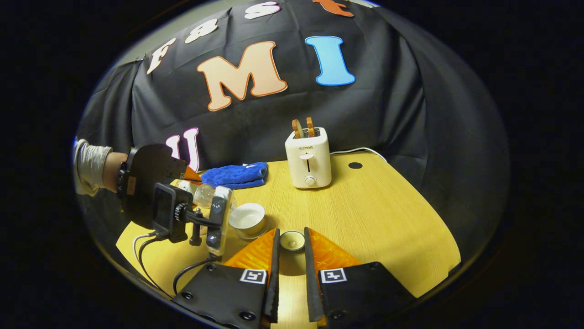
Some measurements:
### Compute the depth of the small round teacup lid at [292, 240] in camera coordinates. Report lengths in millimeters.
128 millimeters

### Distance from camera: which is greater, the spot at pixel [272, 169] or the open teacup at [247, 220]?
the spot at pixel [272, 169]

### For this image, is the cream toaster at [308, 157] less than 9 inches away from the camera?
nope

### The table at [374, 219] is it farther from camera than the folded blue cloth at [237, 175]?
nope

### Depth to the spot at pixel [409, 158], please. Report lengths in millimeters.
555 millimeters

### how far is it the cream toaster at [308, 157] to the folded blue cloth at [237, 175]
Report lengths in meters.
0.350 meters

